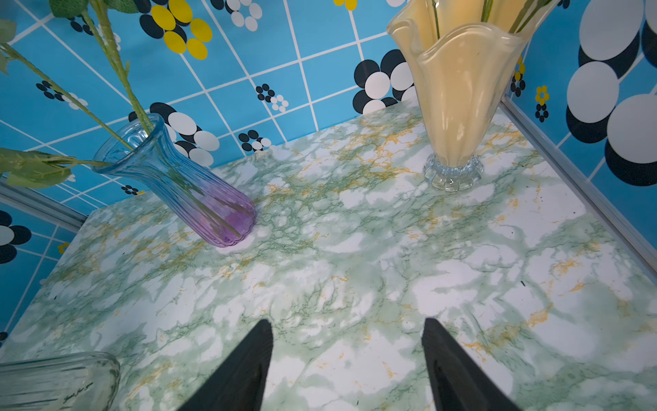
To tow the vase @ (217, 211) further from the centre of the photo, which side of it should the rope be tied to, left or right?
left

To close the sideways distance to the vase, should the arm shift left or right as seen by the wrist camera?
left

